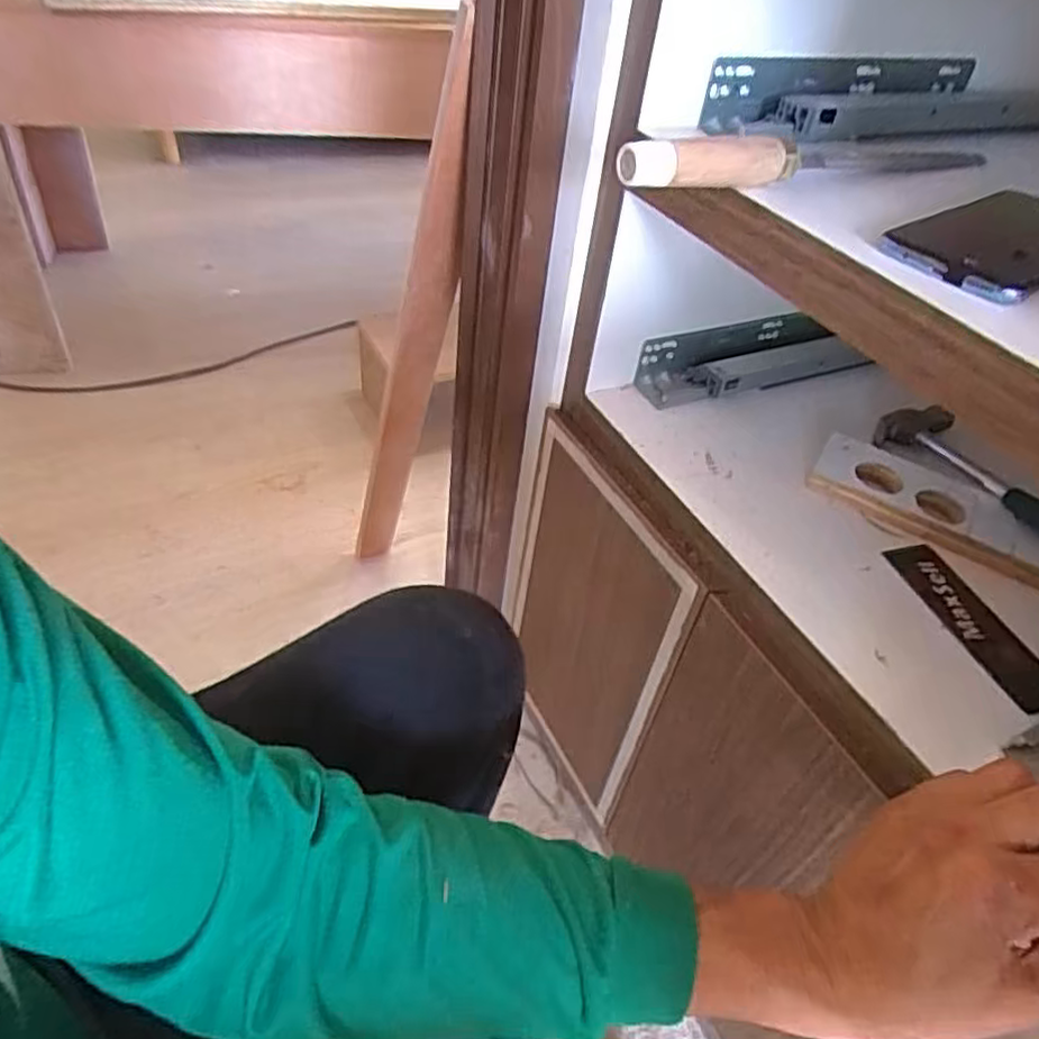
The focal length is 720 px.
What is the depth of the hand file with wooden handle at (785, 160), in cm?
43.8
